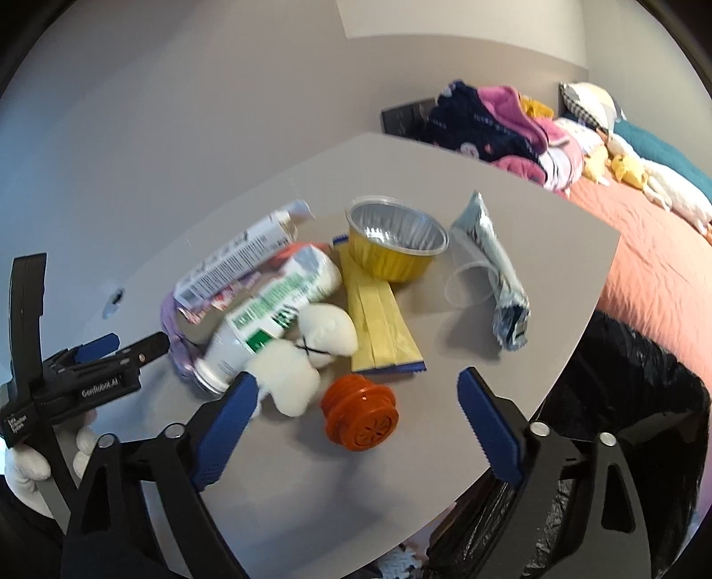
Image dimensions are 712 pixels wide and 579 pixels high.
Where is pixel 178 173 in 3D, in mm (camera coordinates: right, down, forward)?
(-283, -200, 333)

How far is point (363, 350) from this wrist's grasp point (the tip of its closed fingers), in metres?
0.046

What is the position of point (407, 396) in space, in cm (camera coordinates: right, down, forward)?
(3.3, 6.3, 17.0)

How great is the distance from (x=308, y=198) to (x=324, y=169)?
0.311ft

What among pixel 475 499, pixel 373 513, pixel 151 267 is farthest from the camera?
pixel 151 267

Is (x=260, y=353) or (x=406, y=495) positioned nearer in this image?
(x=406, y=495)

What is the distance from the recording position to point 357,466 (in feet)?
0.483

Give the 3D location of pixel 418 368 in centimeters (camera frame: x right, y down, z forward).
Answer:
(4.0, 4.4, 17.0)

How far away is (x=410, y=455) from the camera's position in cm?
14.6

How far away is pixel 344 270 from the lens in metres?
0.226

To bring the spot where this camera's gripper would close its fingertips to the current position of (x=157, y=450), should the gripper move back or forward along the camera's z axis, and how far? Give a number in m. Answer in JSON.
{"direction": "back", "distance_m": 0.076}

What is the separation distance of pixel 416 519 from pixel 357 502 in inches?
1.48

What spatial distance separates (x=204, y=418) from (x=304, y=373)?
0.094 m

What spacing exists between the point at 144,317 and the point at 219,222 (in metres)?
0.187

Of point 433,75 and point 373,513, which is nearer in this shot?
point 373,513

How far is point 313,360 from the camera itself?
0.551 feet

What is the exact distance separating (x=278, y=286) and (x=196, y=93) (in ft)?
1.178

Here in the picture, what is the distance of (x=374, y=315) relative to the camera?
0.617 ft

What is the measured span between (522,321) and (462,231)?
96 mm

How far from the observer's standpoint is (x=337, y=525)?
12.4cm

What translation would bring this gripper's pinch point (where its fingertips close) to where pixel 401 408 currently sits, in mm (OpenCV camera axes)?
(28, 34, 37)

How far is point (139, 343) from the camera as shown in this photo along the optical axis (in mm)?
152

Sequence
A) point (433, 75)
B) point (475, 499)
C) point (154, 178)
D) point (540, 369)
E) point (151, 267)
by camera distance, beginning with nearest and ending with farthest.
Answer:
1. point (540, 369)
2. point (475, 499)
3. point (154, 178)
4. point (151, 267)
5. point (433, 75)

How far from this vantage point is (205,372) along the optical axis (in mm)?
176

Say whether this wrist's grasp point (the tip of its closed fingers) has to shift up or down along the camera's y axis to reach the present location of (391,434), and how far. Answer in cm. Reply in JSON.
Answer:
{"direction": "down", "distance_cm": 4.8}

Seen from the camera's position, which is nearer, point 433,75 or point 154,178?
point 154,178

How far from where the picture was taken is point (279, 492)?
5.61 inches
